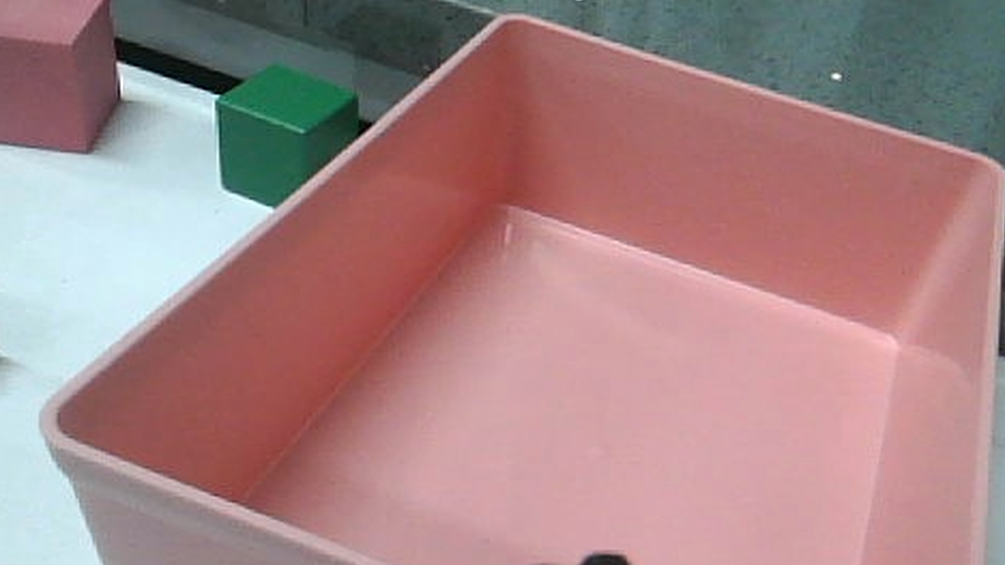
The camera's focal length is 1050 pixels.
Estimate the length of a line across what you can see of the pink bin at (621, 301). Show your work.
True size ≈ 24.8 cm
Edges: (132, 334), (983, 477)
Apparent size = √((983 − 132)² + (477 − 334)²) = 863 px
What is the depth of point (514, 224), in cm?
53.5
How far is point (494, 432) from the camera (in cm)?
42.1
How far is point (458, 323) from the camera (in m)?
0.469
